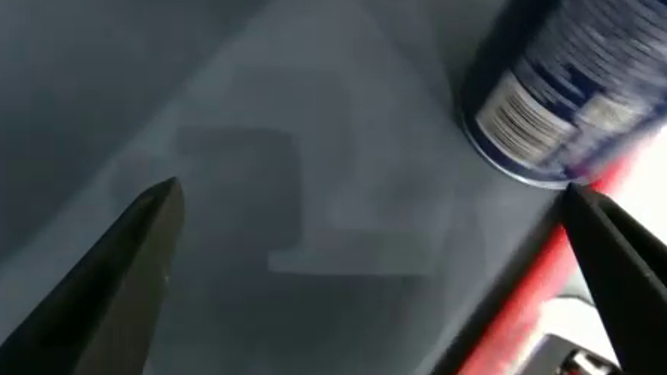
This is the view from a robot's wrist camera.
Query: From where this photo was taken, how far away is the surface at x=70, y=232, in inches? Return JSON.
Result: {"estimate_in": 6.9}
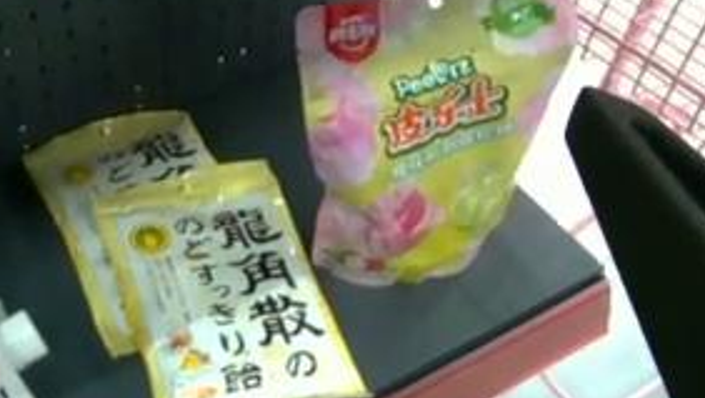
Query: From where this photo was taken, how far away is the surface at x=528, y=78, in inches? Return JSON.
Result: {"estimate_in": 20.4}
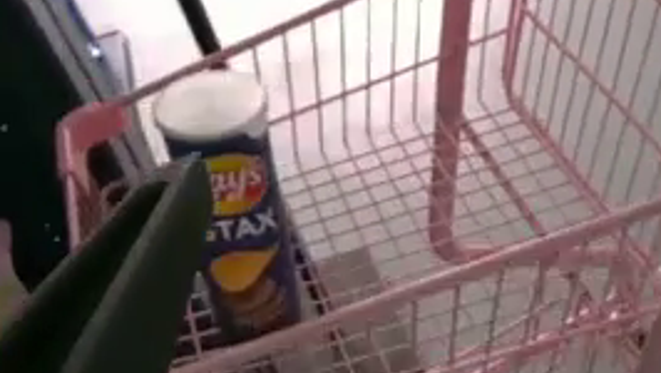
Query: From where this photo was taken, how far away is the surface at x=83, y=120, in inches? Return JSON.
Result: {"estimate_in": 27.4}
